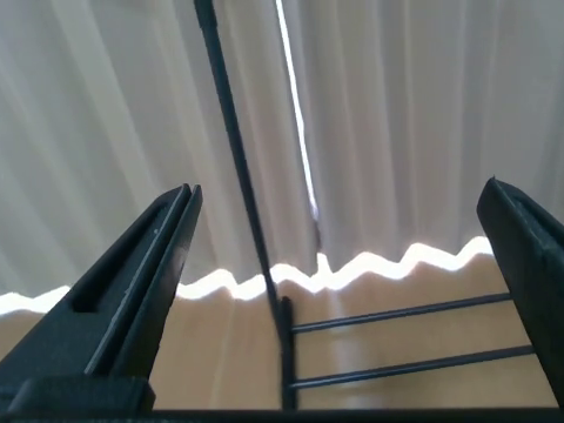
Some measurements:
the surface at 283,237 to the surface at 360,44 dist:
22.0 inches
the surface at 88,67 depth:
35.8 inches
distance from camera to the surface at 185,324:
43.9 inches
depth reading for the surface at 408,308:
39.5 inches
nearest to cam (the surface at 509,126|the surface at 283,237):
the surface at 509,126
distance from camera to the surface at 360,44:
33.0 inches
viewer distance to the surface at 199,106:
35.7 inches
